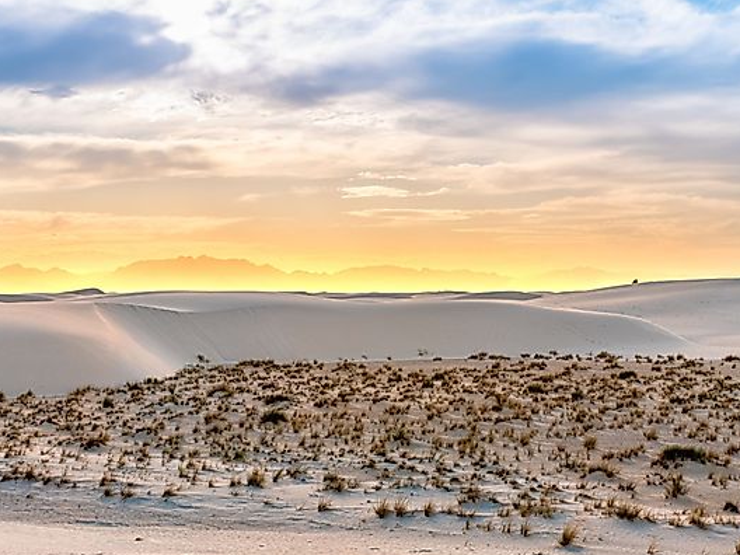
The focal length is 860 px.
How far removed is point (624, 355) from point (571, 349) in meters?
3.92

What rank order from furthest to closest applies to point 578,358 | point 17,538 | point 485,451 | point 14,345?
point 578,358 > point 14,345 > point 485,451 > point 17,538

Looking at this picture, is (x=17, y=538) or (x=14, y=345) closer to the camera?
(x=17, y=538)

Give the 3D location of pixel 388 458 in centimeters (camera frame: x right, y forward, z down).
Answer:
(33, 1513, 322)

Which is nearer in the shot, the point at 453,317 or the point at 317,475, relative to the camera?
the point at 317,475

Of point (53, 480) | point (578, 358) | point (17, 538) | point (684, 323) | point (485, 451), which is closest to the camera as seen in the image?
point (17, 538)

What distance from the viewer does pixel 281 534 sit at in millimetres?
10101

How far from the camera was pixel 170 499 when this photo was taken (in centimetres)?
1158

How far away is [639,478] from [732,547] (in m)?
4.38

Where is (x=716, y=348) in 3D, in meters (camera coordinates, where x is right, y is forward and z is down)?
(18.38, 46.11, 3.77)

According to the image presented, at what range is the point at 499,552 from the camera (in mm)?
9384

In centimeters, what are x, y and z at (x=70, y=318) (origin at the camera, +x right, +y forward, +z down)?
(-1330, 3752, 185)

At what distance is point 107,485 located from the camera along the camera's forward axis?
1222 cm

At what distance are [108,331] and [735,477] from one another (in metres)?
27.9

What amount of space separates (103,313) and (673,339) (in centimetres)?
3094

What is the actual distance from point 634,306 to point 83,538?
6939 cm

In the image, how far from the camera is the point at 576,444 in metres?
17.4

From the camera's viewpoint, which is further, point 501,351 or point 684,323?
point 684,323

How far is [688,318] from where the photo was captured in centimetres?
6633

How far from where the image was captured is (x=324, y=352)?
145 ft

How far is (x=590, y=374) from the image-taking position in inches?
1147

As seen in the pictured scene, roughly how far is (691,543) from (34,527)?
779 centimetres

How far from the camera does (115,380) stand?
92.8 feet
